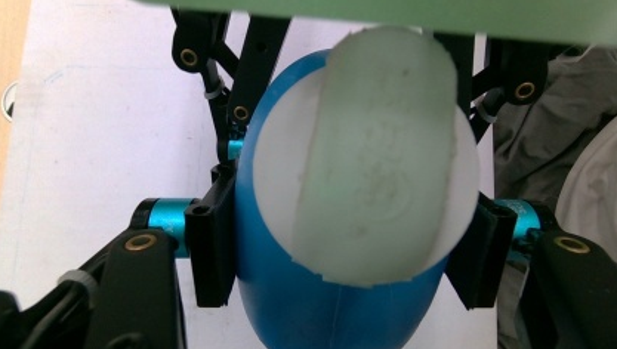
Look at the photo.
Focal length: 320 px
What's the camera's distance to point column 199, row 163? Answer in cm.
approx. 32.5cm
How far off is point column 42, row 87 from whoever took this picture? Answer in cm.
approx. 33.6cm
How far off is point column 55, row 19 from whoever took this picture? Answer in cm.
approx. 34.7cm
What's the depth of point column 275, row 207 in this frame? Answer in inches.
approx. 2.6in
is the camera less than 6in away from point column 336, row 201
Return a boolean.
true
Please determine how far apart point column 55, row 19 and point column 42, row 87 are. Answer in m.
approx. 0.079m
